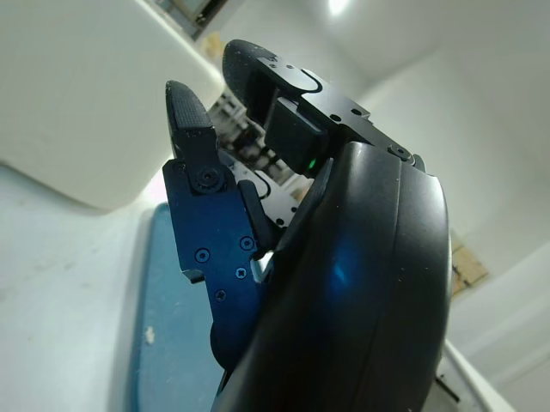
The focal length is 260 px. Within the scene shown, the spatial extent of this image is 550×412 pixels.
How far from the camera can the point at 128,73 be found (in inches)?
7.37

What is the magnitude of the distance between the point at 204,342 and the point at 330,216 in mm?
211

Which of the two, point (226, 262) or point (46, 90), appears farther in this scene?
point (46, 90)

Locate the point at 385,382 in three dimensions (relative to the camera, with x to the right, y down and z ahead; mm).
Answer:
(23, 35, 49)

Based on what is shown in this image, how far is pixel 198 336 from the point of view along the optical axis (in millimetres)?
223

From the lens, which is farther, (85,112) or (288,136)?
(85,112)

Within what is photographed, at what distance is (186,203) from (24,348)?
0.149 meters

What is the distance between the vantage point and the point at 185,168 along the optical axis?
0.083m

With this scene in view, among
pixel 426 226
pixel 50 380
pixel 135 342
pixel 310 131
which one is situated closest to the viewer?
pixel 426 226

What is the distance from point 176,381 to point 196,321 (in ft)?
0.172

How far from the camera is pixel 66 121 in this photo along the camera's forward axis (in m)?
0.196

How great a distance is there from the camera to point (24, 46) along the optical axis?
0.166 metres

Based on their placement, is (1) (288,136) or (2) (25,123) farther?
(2) (25,123)

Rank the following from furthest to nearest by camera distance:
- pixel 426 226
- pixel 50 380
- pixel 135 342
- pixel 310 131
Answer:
pixel 135 342 > pixel 50 380 > pixel 310 131 > pixel 426 226

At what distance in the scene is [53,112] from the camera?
0.190 meters

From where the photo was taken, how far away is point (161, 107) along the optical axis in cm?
20.6

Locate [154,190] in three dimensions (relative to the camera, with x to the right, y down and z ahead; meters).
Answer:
(-0.140, -0.014, 0.322)

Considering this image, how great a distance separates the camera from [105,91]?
0.190 meters

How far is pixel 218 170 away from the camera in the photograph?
0.275 feet

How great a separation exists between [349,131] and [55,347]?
198 mm

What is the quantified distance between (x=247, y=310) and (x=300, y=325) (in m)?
0.020

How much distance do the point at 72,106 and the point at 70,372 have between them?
17.9 cm

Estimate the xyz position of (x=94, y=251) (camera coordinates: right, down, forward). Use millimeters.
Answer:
(-141, 41, 211)
